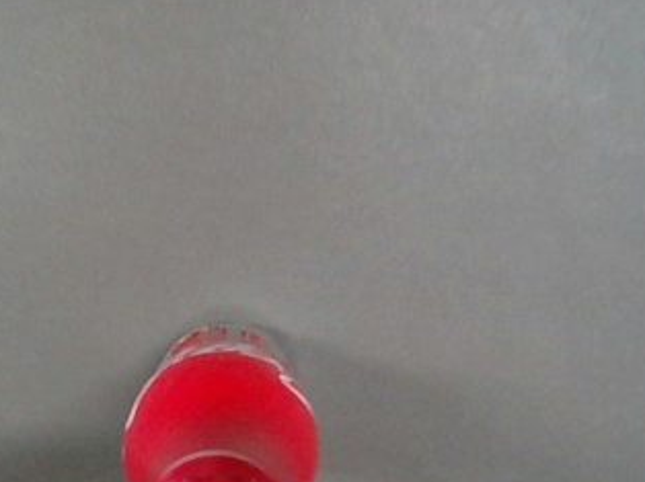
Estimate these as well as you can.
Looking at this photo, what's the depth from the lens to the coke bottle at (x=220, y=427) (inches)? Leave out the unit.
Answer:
6.0
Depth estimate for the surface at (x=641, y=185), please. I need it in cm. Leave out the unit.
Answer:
32.9
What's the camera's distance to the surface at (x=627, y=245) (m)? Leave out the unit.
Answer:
0.329
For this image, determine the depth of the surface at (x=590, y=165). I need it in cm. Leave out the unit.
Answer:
32.8
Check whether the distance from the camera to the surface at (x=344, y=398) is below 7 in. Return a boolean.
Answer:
False
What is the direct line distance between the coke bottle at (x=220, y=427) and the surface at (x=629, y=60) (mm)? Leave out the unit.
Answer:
251
